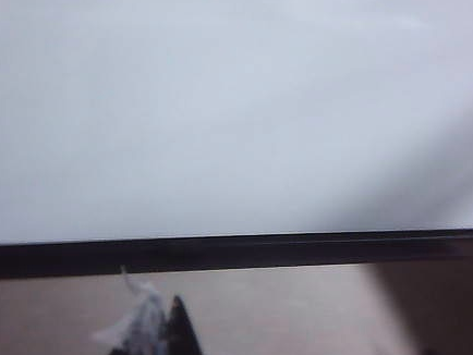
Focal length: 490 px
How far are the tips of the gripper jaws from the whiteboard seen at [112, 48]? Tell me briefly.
My estimate: 31.2 cm.
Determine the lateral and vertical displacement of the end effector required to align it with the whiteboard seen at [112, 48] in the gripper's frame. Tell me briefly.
Move 7.0 cm to the left and 6.0 cm down.
